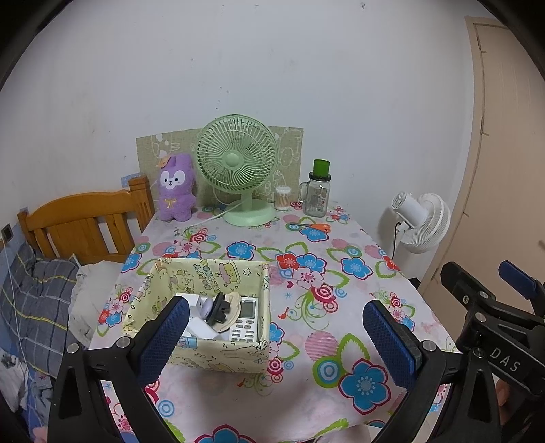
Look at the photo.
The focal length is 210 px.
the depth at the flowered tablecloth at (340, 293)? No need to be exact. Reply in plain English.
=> 41 cm from the camera.
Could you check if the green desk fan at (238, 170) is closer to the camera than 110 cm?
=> yes
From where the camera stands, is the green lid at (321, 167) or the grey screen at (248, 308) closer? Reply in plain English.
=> It's the grey screen.
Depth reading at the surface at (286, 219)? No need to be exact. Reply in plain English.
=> Its depth is about 68 cm.
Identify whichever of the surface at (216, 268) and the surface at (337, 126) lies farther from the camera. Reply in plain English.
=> Looks like the surface at (337, 126).
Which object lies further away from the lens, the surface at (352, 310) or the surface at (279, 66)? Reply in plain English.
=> My answer is the surface at (279, 66).
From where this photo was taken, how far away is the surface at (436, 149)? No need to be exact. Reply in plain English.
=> That's 77 cm.
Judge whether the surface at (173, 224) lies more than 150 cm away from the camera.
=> no
